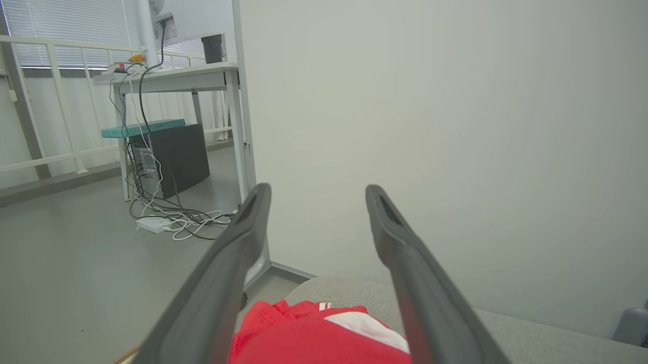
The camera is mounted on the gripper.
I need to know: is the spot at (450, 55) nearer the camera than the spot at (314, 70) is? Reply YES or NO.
YES.

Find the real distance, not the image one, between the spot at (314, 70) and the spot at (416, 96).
Approx. 25.6 cm.

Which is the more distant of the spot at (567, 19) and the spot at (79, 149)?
The spot at (79, 149).

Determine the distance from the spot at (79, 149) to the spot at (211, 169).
Approx. 100.9 cm.

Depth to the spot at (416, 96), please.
Approx. 52.9 cm.

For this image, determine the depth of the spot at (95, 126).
Approx. 198.4 cm.

